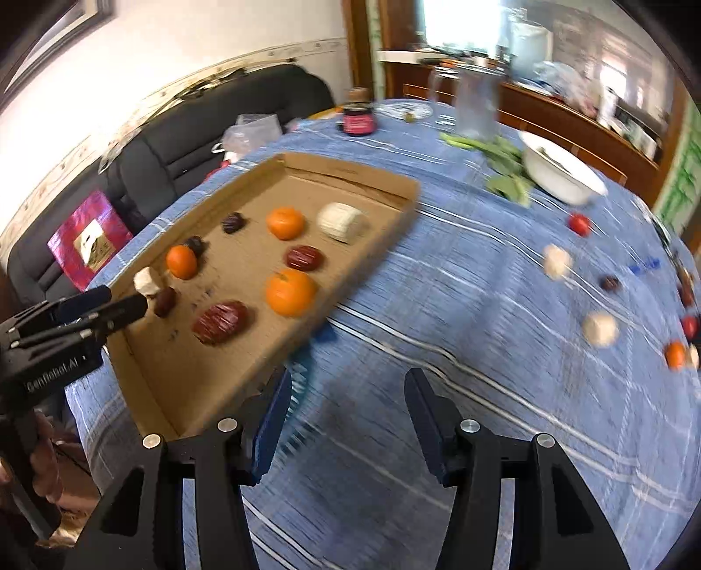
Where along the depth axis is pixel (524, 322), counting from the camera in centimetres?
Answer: 18.0
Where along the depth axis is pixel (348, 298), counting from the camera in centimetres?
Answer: 21.1
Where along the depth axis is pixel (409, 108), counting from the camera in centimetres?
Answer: 47.6
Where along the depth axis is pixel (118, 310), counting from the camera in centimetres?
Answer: 12.5
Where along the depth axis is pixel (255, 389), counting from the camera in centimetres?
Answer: 16.1
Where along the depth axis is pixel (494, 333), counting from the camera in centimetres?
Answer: 17.8
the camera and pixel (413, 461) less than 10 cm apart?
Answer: No.
